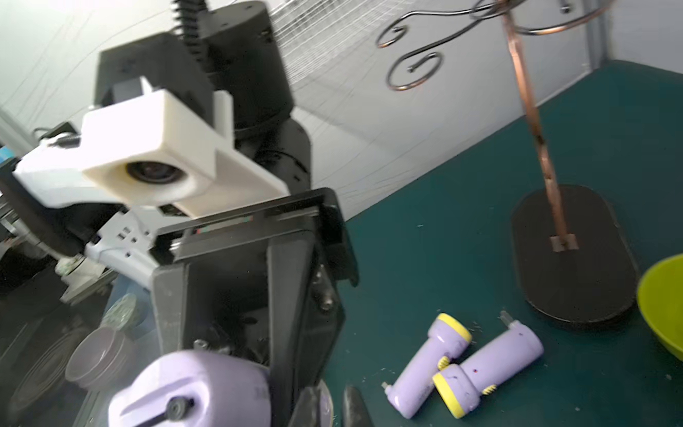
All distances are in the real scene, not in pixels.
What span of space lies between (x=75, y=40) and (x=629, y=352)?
0.884 meters

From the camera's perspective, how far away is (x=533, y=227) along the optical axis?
52.4 centimetres

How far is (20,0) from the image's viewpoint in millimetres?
529

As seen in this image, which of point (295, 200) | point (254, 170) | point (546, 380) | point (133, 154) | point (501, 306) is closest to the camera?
point (133, 154)

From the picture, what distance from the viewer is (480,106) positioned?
2.430ft

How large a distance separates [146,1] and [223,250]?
608 mm

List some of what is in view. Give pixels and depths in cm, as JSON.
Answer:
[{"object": "purple flashlight", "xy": [418, 377], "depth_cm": 42.4}]

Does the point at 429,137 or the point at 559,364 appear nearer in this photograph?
the point at 559,364

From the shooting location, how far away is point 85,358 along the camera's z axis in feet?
2.456

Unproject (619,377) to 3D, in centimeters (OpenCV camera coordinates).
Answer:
(27.8, 15.4, 36.2)

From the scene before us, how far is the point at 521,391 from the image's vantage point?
15.45 inches

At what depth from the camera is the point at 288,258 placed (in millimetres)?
146

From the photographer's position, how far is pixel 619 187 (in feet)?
1.698

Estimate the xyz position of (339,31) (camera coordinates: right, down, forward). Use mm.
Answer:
(-5, -311, 631)

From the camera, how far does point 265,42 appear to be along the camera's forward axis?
17.6 cm

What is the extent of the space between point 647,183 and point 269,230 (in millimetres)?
573

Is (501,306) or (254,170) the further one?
(501,306)

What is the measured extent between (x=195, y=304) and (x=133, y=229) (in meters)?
0.308
